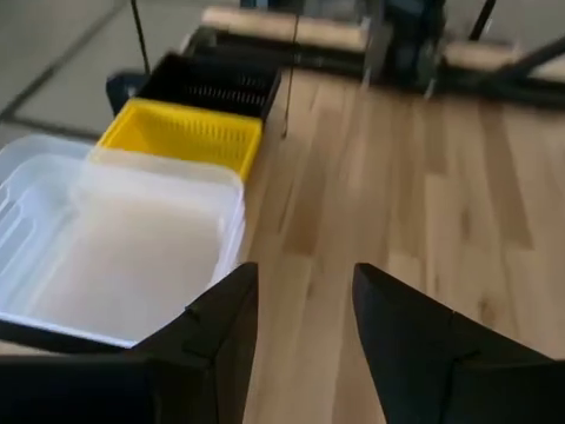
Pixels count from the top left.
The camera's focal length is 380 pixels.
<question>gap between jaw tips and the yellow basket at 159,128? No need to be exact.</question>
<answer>About 39 cm</answer>
